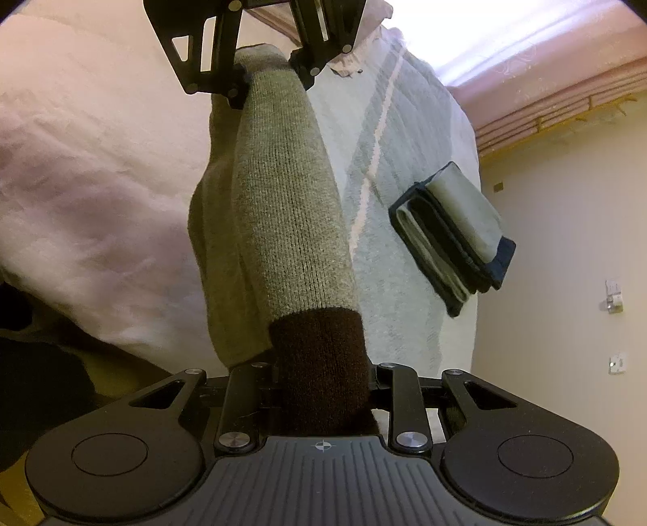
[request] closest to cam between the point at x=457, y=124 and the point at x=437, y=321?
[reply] point at x=437, y=321
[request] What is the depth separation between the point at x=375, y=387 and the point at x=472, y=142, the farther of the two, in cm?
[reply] 102.0
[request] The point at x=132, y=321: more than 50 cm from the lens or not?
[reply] no
